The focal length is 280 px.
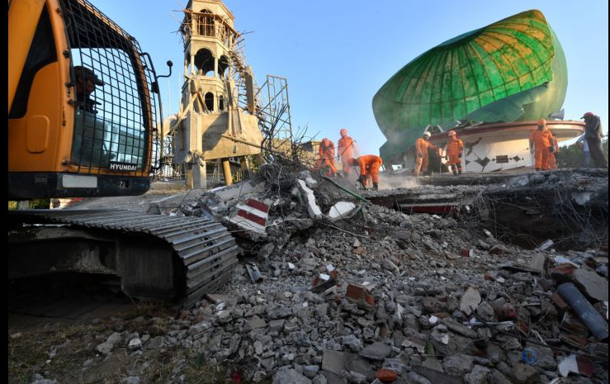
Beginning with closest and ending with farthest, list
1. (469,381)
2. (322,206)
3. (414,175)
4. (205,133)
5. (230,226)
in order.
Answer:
(469,381), (230,226), (322,206), (205,133), (414,175)

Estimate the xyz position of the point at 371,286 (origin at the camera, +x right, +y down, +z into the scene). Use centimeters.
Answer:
(62, 89, 265)

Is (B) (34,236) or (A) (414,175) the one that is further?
(A) (414,175)

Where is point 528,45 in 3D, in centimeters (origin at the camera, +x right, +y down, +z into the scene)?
(1286, -844, 1611)

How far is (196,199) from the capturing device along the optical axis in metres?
5.72

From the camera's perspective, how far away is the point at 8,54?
1913 millimetres

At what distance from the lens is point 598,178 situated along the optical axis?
16.5 feet

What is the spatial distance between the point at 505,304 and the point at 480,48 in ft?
67.5

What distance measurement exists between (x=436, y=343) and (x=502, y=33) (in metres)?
20.9

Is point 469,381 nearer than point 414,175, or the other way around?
point 469,381

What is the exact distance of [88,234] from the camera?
8.15 ft

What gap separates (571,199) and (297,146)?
5.02 meters

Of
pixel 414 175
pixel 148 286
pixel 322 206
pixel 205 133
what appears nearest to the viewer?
pixel 148 286

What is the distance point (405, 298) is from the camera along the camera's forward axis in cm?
236

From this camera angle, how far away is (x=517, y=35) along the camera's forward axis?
16129mm

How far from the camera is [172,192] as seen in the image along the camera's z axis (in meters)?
9.21

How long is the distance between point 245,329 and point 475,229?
4960mm

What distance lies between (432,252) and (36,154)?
15.5ft

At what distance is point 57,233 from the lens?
2401 mm

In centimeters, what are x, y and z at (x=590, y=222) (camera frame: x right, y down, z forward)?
(475, 51, 466)

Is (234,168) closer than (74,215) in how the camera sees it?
No

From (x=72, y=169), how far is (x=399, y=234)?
423 cm

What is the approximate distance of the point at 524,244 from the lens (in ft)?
17.4
